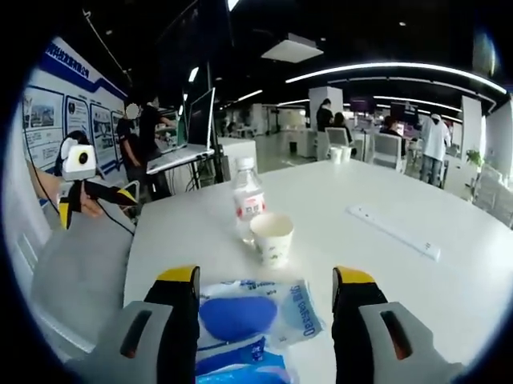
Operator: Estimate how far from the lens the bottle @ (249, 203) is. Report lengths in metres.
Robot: Roughly 0.301 m
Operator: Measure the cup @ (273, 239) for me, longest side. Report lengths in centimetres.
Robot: Roughly 9.6 cm
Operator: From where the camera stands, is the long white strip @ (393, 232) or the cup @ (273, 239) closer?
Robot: The cup
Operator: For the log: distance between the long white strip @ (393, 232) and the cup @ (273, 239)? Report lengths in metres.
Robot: Roughly 0.316 m
